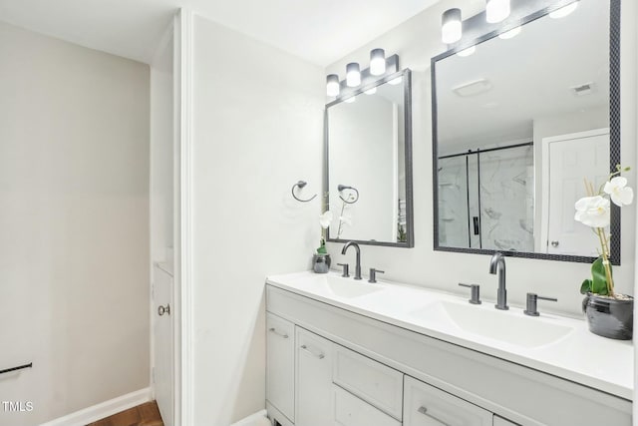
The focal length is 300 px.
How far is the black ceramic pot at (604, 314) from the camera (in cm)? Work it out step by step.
Edge pixels: (582, 308), (633, 308)
Physical size ≈ 15.7 cm
Apparent size = 633 − 582 = 51 px
Depth = focal length × physical size / apparent size = 300 × 15.7 / 51 = 92.4 cm
